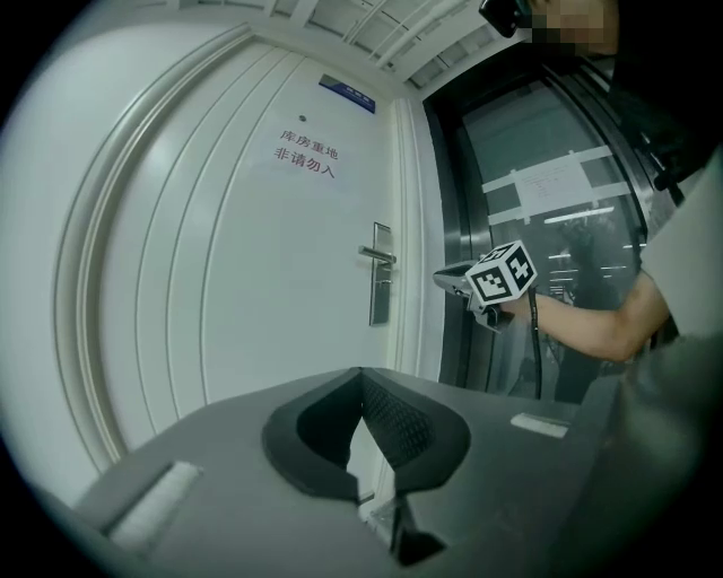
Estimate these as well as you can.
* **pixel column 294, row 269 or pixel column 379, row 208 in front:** pixel column 294, row 269
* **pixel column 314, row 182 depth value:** 430 mm
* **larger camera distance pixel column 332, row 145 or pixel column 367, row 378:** pixel column 332, row 145
